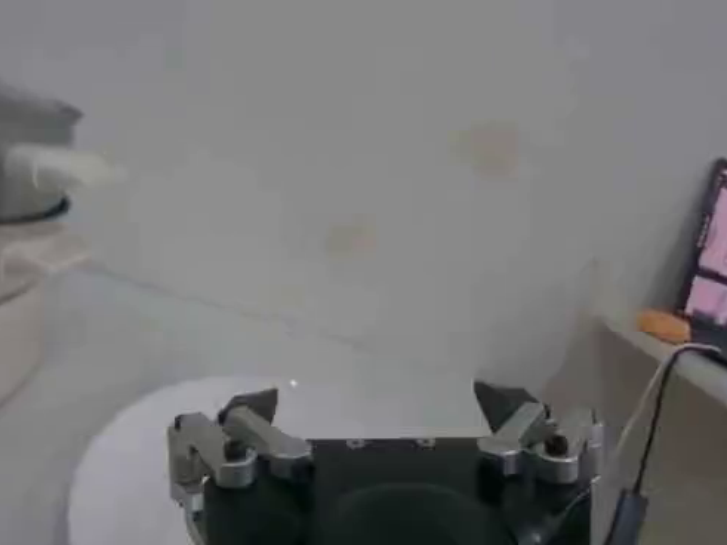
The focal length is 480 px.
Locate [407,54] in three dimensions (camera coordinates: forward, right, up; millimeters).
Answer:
(621, 57, 279)

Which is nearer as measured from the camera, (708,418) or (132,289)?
(132,289)

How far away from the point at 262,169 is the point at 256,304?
18.4 centimetres

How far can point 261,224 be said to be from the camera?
651 mm

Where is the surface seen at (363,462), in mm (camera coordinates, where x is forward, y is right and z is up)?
(128, 0, -51)

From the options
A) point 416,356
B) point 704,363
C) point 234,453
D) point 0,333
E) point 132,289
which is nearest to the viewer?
point 234,453

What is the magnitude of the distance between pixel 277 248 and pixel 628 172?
501 millimetres

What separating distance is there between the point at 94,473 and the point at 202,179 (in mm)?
425

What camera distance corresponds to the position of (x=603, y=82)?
0.651 m

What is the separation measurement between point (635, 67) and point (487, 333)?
0.413 m

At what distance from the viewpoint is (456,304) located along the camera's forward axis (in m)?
0.698

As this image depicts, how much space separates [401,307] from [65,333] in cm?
41.5

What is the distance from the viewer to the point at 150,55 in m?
0.600

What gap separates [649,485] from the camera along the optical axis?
2.462 feet

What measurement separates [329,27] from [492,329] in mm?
466

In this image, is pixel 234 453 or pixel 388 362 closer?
pixel 234 453

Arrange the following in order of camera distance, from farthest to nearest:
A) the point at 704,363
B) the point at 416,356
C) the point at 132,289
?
the point at 416,356 → the point at 132,289 → the point at 704,363

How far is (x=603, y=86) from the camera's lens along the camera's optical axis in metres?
0.653

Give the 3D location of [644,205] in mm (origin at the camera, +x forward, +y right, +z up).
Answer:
(692, 402, 96)

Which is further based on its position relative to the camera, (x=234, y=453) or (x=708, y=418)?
(x=708, y=418)

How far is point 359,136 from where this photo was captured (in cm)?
63.7

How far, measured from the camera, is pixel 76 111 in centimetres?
38.5

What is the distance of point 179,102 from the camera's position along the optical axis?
0.614m
